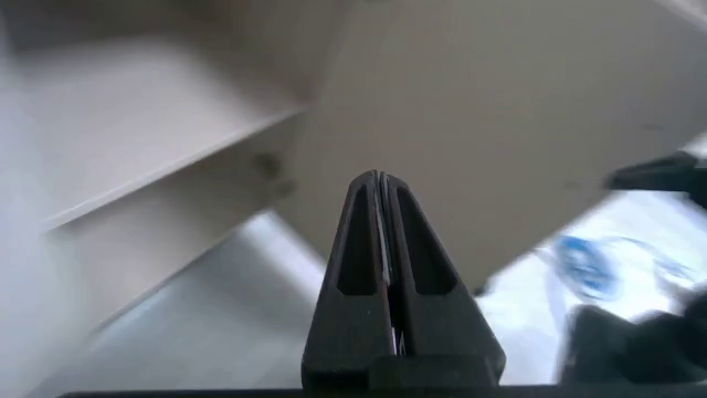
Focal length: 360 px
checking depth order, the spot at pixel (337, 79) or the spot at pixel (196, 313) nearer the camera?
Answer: The spot at pixel (337, 79).
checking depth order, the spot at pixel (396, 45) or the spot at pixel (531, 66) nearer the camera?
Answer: The spot at pixel (531, 66).
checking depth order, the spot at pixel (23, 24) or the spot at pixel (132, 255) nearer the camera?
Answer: The spot at pixel (23, 24).
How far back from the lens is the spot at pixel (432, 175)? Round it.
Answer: 0.52 m.
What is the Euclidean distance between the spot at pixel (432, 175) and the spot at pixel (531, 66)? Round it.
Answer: 0.19 m.
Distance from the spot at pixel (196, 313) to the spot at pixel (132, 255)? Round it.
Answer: 0.17 m.
